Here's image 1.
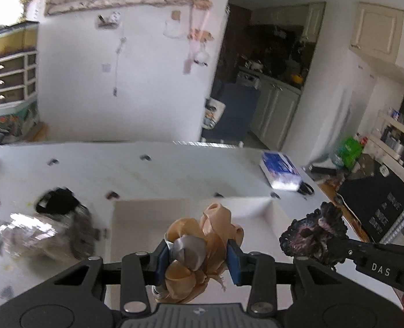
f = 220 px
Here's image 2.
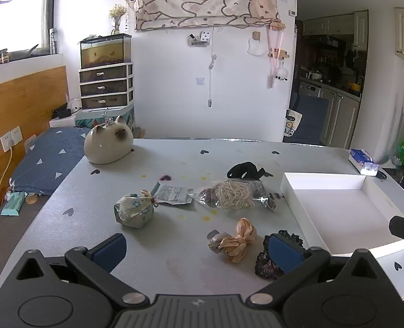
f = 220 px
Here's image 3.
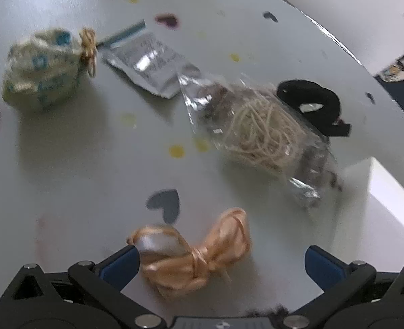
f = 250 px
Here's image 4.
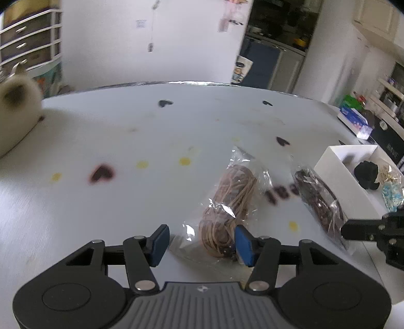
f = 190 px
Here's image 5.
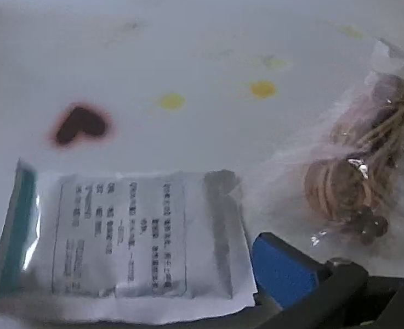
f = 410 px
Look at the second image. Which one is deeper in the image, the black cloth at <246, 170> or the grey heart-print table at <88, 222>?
The black cloth.
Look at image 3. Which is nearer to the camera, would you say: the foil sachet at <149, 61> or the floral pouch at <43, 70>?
The floral pouch.
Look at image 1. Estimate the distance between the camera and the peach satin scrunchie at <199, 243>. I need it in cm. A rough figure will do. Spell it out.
Twelve centimetres.
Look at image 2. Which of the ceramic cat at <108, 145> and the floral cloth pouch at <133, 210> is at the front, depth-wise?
The floral cloth pouch.
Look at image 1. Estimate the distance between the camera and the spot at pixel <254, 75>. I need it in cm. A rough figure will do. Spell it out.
Two hundred eighty-three centimetres.
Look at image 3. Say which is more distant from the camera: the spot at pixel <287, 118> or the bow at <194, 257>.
The spot at pixel <287, 118>.
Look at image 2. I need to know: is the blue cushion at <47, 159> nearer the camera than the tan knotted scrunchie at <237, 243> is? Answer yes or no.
No.
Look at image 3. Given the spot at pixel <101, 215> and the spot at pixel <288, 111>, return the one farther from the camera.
The spot at pixel <288, 111>.
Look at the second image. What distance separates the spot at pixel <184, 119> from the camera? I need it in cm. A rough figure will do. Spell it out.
One hundred fifty-nine centimetres.
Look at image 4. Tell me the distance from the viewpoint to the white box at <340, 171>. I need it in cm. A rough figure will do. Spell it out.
Twenty-three centimetres.
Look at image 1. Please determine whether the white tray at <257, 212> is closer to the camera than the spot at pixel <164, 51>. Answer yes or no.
Yes.
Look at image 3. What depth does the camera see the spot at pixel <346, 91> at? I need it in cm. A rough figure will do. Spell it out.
Thirty-nine centimetres.
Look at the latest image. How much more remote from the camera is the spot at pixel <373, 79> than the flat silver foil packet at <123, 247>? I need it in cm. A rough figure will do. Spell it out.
Seven centimetres.
